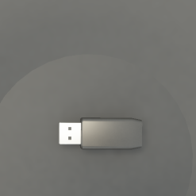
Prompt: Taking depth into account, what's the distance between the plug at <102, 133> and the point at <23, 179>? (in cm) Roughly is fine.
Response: 5 centimetres.

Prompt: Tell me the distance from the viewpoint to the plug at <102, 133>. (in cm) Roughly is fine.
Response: 20 centimetres.

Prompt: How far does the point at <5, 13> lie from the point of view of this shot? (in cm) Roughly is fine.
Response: 19 centimetres.

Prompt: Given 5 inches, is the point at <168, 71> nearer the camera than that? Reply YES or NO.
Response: NO.

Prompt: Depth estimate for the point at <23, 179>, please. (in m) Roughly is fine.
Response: 0.20 metres.

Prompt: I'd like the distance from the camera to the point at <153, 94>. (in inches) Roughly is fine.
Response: 8 inches.

